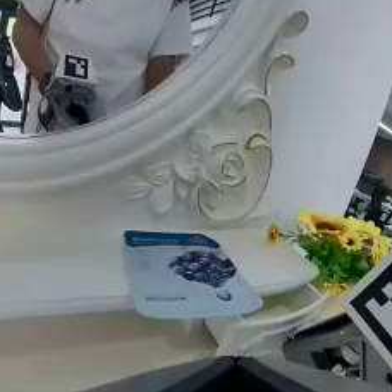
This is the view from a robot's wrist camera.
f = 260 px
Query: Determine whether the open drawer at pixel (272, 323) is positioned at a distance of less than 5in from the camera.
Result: No
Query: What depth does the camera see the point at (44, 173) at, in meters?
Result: 0.239m
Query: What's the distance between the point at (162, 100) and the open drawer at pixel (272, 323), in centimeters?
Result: 26.2cm
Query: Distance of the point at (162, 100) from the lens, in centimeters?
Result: 26.9cm
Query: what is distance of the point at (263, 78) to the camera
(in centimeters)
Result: 31.3cm
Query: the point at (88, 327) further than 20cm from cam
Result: Yes
